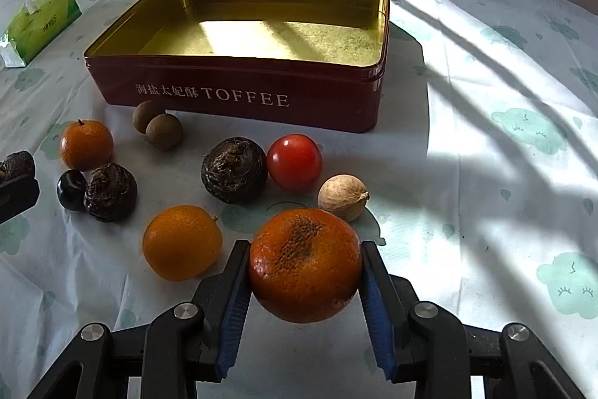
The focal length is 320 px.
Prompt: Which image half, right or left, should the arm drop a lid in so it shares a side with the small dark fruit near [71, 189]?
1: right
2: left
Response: 2

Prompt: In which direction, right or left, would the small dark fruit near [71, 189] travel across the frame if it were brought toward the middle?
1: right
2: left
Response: 1

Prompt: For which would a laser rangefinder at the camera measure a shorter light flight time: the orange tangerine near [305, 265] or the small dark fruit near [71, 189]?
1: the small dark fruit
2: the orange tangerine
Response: 2

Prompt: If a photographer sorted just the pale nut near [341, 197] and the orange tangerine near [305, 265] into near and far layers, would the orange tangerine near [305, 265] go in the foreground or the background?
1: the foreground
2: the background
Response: 1

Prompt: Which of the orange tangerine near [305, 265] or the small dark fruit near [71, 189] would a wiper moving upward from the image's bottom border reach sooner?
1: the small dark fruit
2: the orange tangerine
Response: 2

